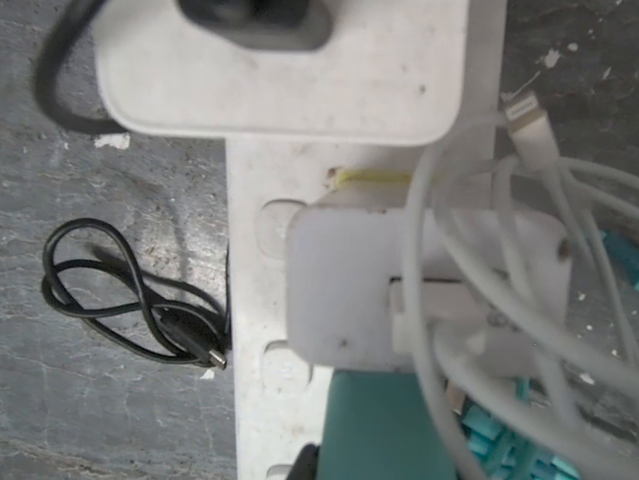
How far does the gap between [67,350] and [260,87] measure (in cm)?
16.6

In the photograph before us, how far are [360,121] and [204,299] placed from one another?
4.96 inches

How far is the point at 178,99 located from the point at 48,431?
0.19 m

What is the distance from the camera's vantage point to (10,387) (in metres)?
0.20

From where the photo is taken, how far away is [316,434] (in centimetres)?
14.1

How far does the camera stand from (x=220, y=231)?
0.17 meters

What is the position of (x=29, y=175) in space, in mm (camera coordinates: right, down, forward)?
(-104, -23, 176)

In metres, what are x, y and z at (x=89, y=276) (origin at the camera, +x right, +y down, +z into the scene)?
(-0.086, 0.013, 0.181)

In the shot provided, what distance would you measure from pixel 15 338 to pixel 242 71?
0.584 feet

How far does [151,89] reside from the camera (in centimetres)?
6.9

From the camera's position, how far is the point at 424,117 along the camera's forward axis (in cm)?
6.3

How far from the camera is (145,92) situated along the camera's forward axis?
6.9 cm

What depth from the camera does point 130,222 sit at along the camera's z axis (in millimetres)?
172

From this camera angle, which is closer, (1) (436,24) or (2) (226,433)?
(1) (436,24)

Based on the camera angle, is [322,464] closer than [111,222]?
Yes

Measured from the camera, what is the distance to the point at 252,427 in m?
0.15

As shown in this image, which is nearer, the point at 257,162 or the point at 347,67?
the point at 347,67

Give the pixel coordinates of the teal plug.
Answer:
(381, 436)
